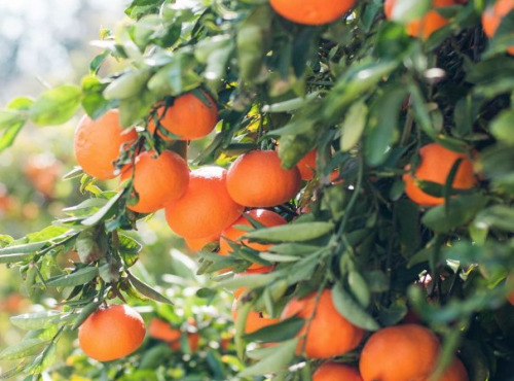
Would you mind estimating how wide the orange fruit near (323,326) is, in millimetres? 60 mm
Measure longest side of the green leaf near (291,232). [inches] 2.8 in
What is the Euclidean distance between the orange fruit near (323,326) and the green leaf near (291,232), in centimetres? 7.9 cm
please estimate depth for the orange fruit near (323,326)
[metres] 0.896 m
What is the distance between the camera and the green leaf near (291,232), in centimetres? 91.8 cm
